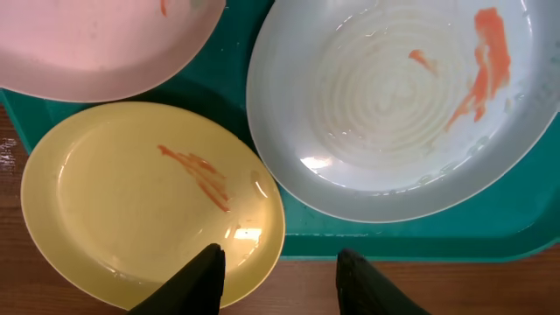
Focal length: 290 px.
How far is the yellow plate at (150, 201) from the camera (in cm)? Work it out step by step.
Real size ~ 18.3 cm
Edge pixels: (21, 206), (283, 206)
Size in pixels = 283 - 21 = 262 px
Depth = focal length * real size / size in pixels = 290 * 18.3 / 262 = 20.3 cm
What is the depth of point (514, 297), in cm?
29.7
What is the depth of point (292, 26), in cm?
15.7
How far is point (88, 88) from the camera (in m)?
0.168
